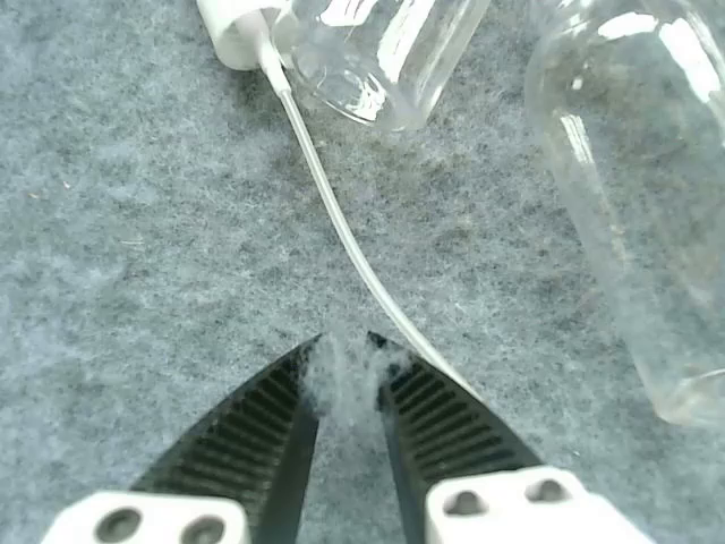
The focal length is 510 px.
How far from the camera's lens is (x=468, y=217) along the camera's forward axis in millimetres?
139

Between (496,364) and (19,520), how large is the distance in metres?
0.135

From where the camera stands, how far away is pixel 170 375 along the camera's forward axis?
13.9 centimetres

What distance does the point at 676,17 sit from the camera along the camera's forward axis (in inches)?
5.57

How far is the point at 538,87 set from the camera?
0.141 meters

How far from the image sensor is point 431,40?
144 millimetres

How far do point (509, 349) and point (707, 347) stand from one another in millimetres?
51

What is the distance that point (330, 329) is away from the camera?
0.138m

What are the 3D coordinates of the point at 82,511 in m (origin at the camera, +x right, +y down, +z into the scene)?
(-0.040, 0.034, 0.073)

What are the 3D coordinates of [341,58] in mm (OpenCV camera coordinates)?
(-6, -60, 145)

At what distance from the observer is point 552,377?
5.26 inches

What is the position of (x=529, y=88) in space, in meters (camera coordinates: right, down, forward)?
(0.046, -0.050, 0.142)

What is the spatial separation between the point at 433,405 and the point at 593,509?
0.123ft

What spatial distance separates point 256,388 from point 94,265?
6.7 centimetres

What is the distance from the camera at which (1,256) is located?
145 mm

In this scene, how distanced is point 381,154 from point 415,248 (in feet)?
0.092

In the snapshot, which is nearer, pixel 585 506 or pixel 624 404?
pixel 585 506

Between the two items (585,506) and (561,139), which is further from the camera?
(561,139)

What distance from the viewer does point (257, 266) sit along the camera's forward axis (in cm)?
14.0

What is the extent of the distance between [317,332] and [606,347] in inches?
2.99

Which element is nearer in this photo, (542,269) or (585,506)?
(585,506)
